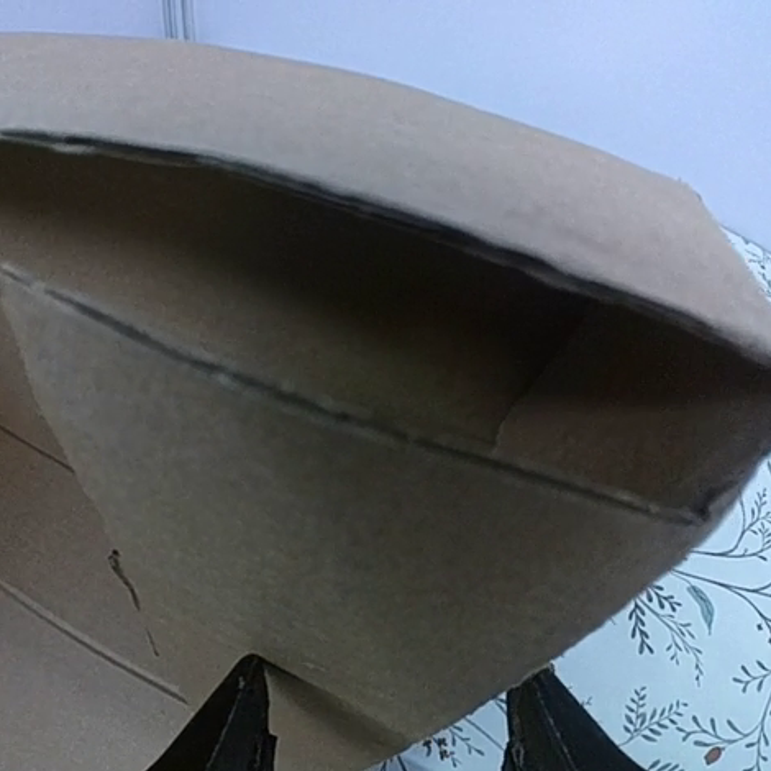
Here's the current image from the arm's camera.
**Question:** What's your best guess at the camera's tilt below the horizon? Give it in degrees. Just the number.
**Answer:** 52

